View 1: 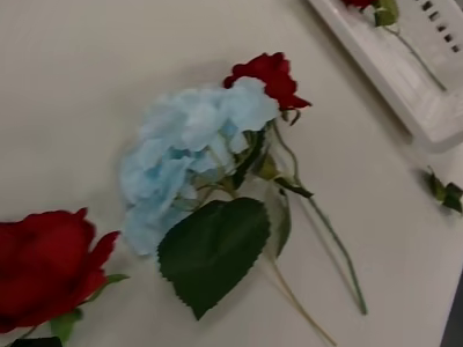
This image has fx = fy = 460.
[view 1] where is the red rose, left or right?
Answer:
left
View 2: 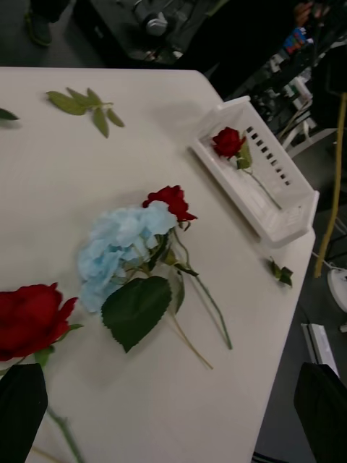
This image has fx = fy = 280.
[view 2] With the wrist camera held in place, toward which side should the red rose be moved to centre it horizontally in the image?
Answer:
right
